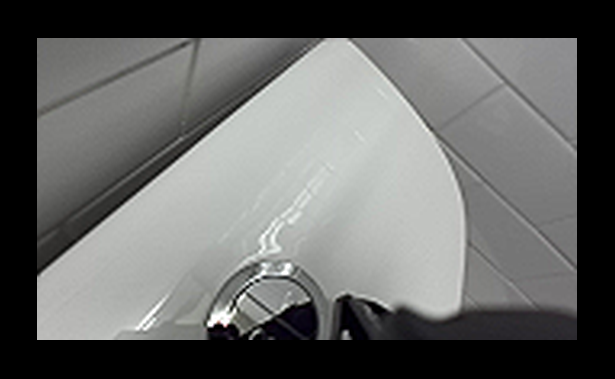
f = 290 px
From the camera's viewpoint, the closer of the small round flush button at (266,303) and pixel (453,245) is the small round flush button at (266,303).
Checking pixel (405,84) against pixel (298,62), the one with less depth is pixel (298,62).
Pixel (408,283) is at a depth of 17.6 cm.
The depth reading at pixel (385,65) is 29.2 cm.
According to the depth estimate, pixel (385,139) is 22.2 cm from the camera.
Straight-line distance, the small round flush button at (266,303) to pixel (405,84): 25.9 cm.
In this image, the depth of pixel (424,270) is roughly 18.6 cm.
